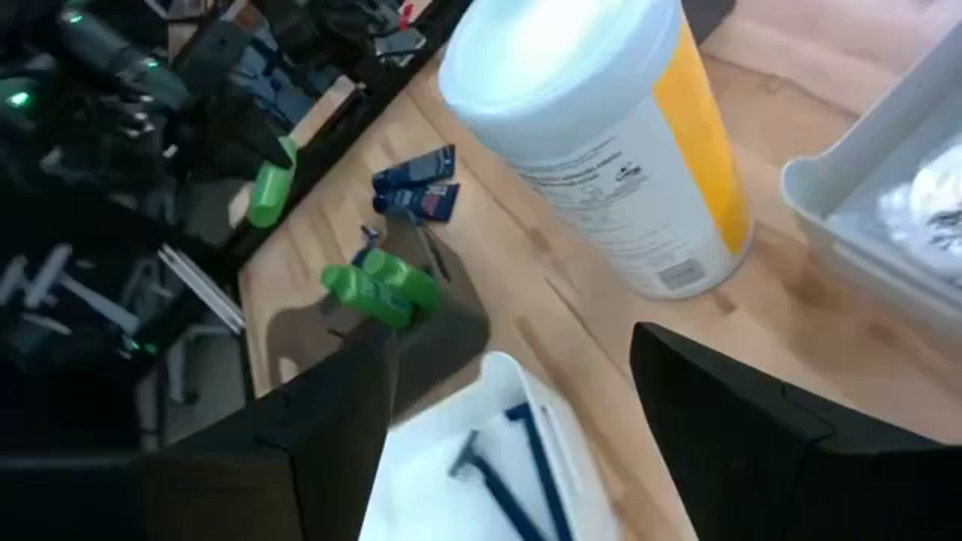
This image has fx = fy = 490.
### From the camera's view, the space between the white cylinder @ [573, 80] and the green bottle @ [363, 293] lies on which side of the white cylinder @ [573, 80], right or left? Answer in JSON.
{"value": "left"}

### Suppose the white cylinder @ [573, 80] were placed in the green bottle @ [363, 293]'s spot. Would it appear larger in the camera image than it does now? Answer in JSON.
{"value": "no"}

### In the camera view, does sliding the green bottle @ [363, 293] away from the white cylinder @ [573, 80] mean moving it left or right? Answer in JSON.
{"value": "left"}

### Is the sign of range_to(the white cylinder @ [573, 80]) minus range_to(the green bottle @ [363, 293]) negative or positive? Answer in JSON.
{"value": "negative"}

